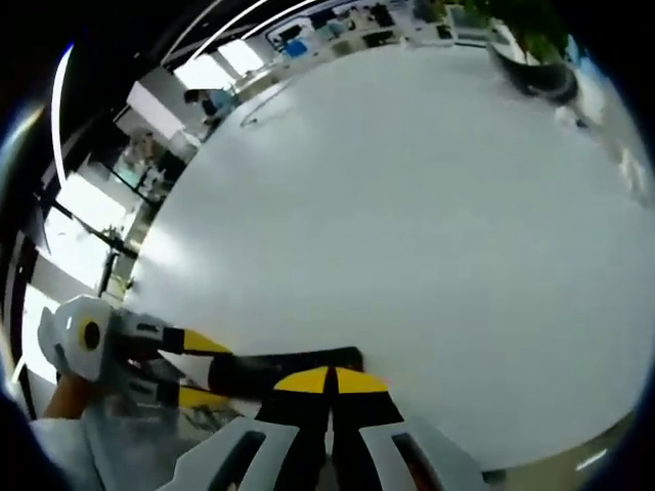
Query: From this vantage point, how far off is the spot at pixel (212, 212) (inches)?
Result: Roughly 13.3 in from the viewpoint.
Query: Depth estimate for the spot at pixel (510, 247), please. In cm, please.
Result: Approximately 11.6 cm.
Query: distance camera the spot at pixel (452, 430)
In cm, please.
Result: Maybe 8.7 cm.
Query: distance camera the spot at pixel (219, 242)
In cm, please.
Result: 27.6 cm.
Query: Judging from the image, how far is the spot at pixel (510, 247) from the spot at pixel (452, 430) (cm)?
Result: They're about 13.0 cm apart.
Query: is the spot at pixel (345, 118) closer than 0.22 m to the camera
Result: No.
